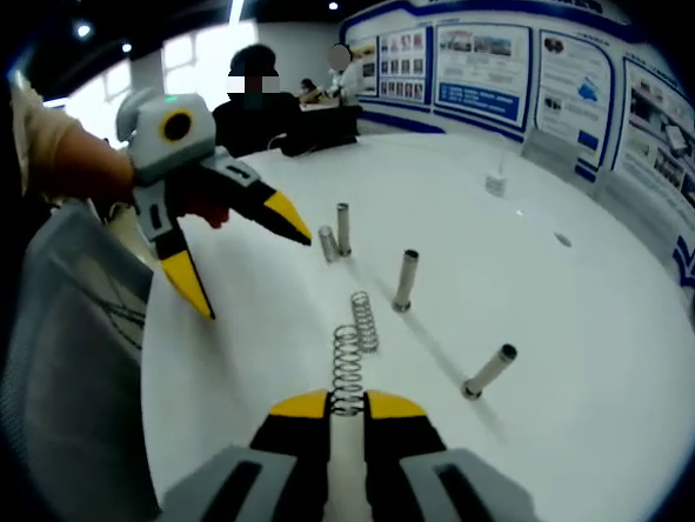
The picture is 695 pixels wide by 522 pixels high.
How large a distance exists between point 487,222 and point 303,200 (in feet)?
0.94

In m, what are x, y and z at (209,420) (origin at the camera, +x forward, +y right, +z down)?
(0.130, -0.100, 0.112)

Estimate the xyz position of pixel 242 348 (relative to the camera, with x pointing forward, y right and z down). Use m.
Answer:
(0.180, -0.086, 0.070)

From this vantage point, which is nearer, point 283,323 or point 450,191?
point 283,323

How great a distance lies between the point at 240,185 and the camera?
178 millimetres

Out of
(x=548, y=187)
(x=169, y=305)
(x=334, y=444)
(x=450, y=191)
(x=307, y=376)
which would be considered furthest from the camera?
(x=548, y=187)

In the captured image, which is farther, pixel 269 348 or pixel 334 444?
pixel 269 348

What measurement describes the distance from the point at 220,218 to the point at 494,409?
283 millimetres

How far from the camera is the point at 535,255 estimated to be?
0.27 metres

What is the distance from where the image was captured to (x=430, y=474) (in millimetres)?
41

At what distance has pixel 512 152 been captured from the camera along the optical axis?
173.9cm

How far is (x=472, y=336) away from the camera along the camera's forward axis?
0.18 m

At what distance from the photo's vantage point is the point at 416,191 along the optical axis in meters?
0.41

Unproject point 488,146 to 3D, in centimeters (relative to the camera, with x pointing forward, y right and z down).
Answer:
(83.7, 58.7, -49.1)

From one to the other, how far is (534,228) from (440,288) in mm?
257

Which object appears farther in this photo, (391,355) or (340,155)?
(340,155)

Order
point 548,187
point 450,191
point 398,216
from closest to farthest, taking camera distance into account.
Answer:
point 398,216, point 450,191, point 548,187

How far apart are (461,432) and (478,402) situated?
0.087 feet

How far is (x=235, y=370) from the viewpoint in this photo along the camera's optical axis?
16.4 centimetres

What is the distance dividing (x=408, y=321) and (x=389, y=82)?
3.73m

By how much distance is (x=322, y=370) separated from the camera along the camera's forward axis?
0.17 meters

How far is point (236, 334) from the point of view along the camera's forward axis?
0.19 m

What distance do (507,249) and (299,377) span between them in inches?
11.46
